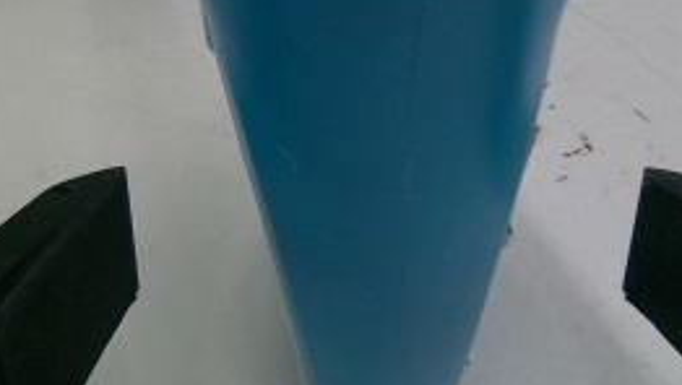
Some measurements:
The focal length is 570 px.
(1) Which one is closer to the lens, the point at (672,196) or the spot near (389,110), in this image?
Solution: spot near (389,110)
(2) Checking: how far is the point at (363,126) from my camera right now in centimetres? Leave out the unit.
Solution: 6.0
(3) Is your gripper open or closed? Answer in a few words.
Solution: It is open.
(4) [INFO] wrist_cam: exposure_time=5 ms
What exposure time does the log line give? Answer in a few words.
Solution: 5 ms
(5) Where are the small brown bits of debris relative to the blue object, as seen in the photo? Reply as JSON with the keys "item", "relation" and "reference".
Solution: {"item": "small brown debris", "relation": "to the right of", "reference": "blue object"}
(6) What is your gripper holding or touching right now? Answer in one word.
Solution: Nothing
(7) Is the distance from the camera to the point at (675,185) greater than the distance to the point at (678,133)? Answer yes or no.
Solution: no
